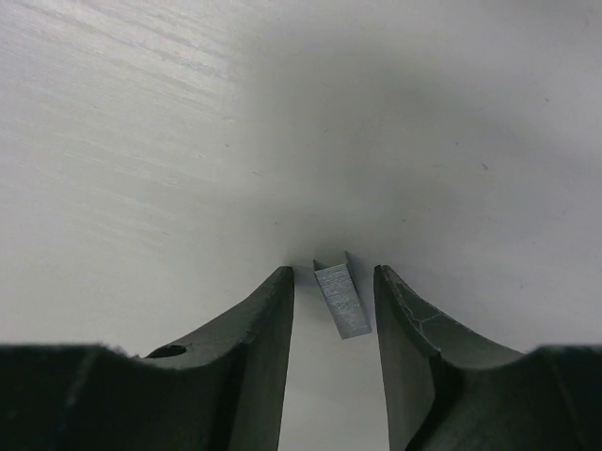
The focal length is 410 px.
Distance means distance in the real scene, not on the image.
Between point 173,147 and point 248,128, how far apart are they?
24 mm

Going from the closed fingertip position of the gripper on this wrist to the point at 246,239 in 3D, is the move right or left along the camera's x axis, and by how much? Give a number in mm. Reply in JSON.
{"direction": "left", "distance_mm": 31}

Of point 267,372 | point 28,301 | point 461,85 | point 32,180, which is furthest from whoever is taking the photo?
point 28,301

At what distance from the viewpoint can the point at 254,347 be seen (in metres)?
0.080

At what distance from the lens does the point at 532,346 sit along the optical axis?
17.2 cm

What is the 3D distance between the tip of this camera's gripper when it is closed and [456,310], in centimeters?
5.7

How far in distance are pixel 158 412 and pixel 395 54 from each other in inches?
4.10

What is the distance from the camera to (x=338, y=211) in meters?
0.139

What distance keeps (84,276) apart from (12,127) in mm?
56

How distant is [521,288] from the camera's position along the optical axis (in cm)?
15.5

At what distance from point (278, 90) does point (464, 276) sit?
0.097m

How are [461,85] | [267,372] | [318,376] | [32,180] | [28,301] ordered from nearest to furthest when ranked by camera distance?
[267,372], [461,85], [32,180], [28,301], [318,376]

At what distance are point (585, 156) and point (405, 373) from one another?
0.329ft

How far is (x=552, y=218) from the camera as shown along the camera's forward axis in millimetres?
138

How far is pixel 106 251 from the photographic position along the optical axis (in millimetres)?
151

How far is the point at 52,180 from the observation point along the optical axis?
13.6 cm

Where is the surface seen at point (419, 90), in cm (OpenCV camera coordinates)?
(3.5, -4.0, 11.7)

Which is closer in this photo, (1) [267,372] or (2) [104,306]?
(1) [267,372]

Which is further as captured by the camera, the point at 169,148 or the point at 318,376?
the point at 318,376

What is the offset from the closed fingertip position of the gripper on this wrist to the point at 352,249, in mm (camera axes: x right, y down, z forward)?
(7, -9, -2)

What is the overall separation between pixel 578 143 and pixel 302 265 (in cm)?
10.2

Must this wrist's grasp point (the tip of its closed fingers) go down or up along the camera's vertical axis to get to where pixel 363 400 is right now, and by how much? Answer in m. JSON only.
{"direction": "down", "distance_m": 0.068}

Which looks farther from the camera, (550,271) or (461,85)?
(550,271)

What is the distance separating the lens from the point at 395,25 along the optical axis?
0.355 ft

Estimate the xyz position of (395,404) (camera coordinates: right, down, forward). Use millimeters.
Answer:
(23, 43, 95)

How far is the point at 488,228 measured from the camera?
5.55 inches

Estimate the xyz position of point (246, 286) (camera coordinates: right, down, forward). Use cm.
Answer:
(-2.0, 2.3, 15.8)
